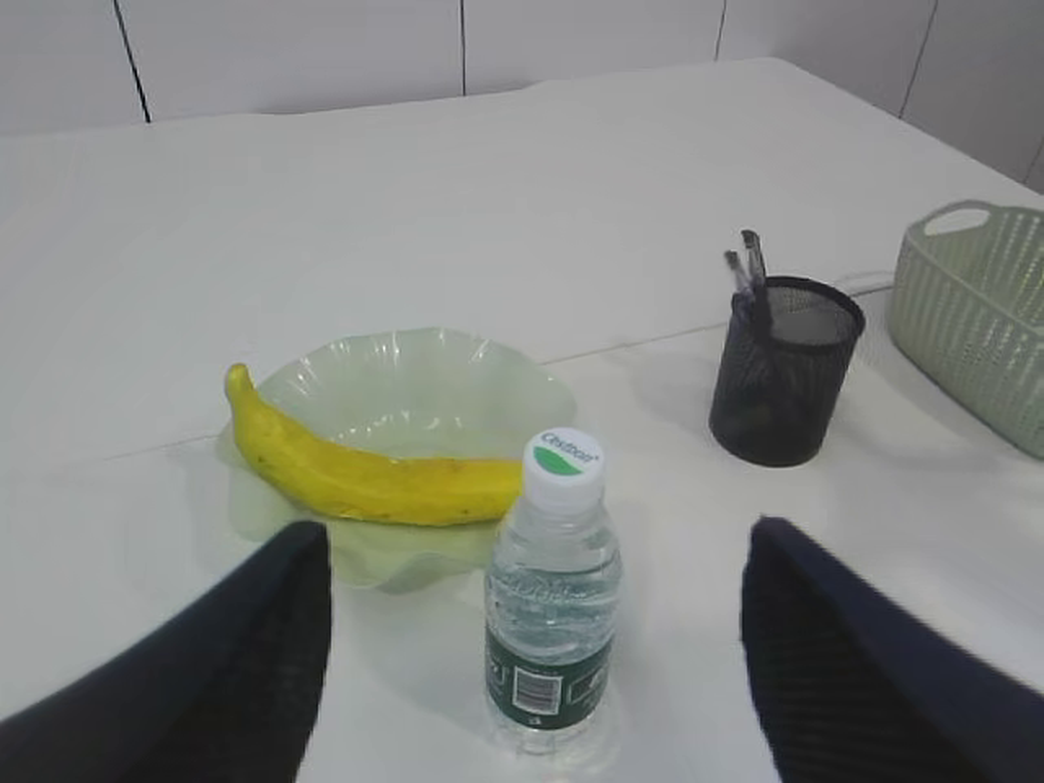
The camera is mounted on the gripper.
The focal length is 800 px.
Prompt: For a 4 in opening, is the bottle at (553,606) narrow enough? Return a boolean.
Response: true

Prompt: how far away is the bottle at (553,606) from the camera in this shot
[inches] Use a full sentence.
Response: The camera is separated from the bottle at (553,606) by 12.9 in.

